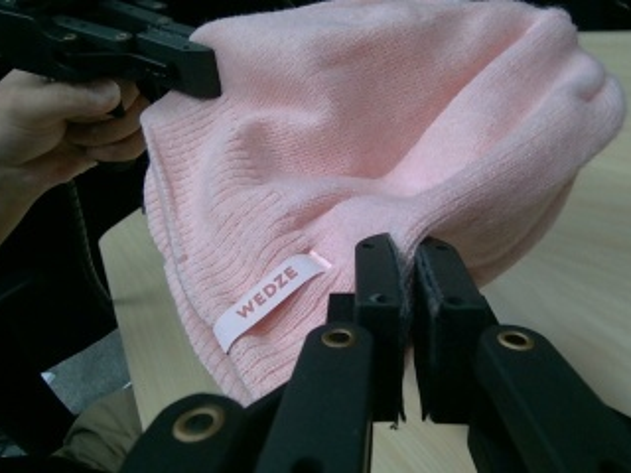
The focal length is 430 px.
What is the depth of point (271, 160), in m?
0.183
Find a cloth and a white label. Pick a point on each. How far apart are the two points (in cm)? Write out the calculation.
Cloth: at (413, 117), depth ≈ 18.4 cm
White label: at (302, 267), depth ≈ 13.8 cm
Gap across the image ≈ 7.4 cm
Depth gap = 18.4 − 13.8 = 4.6 cm
Total distance = √(gap across the image² + depth gap²) = √(7.4² + 4.6²) = 8.7 cm
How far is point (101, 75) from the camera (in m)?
0.210
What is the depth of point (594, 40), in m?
0.463
